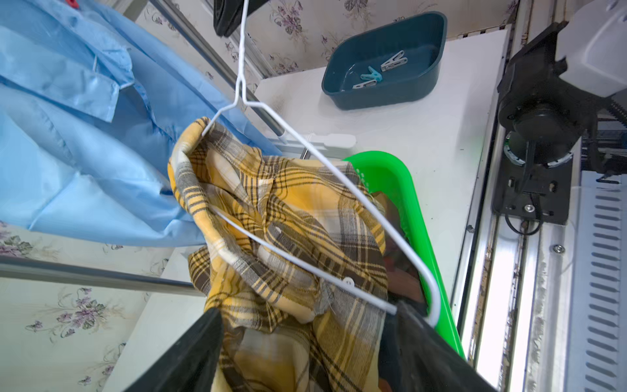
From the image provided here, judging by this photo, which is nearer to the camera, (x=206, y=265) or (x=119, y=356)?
(x=206, y=265)

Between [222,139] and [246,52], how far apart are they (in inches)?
24.58

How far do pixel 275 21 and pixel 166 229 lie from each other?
68.6cm

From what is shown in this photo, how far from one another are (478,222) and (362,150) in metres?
0.233

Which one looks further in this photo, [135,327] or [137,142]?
[135,327]

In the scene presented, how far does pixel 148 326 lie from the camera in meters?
0.595

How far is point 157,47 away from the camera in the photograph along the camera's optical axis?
396 mm

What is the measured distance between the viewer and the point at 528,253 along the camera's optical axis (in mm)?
276

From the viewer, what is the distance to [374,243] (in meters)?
0.246

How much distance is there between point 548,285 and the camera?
0.257m

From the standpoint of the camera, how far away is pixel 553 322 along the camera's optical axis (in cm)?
24.4

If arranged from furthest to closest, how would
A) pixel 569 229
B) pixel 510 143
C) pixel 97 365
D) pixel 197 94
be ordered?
pixel 97 365 → pixel 197 94 → pixel 510 143 → pixel 569 229

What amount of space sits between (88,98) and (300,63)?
2.210ft

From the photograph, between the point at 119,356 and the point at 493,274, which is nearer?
the point at 493,274

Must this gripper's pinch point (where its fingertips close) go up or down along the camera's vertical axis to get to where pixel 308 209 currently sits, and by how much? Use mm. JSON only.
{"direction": "up", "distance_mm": 30}

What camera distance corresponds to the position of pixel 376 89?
0.432 metres

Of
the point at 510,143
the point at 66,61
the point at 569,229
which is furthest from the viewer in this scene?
the point at 510,143

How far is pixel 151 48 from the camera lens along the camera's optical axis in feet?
1.281

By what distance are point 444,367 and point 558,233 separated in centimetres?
33.5

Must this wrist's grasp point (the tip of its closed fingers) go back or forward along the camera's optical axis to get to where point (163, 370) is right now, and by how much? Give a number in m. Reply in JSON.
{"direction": "back", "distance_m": 0.032}

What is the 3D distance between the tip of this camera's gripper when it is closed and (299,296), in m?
0.145

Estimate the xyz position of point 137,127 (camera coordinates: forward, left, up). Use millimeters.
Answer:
(308, 242, 86)

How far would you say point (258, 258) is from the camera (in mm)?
259

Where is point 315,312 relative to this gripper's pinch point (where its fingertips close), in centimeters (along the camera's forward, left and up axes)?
(13.1, -0.6, -6.5)

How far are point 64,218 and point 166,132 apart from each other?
197mm

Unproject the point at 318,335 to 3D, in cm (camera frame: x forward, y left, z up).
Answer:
(23.2, -0.9, -14.0)

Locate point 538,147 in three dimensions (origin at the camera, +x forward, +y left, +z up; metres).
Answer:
(0.278, -0.290, 0.054)
